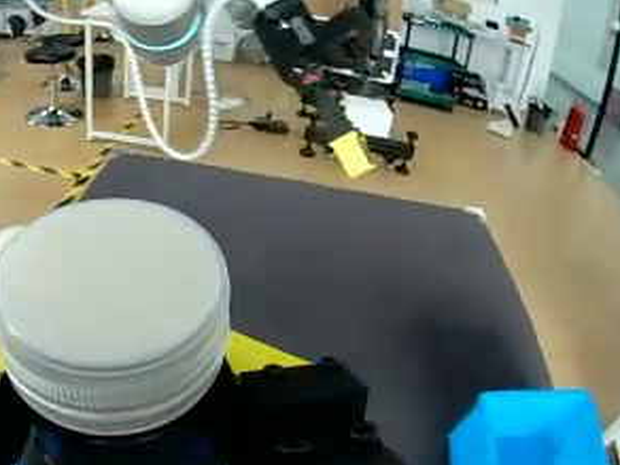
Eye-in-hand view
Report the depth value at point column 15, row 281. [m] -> 0.065 m.
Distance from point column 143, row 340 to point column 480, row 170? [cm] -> 326.0 cm.
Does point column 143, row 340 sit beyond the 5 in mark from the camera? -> No.
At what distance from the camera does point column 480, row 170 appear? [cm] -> 303.9 cm.
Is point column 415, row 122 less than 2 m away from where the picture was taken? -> No.
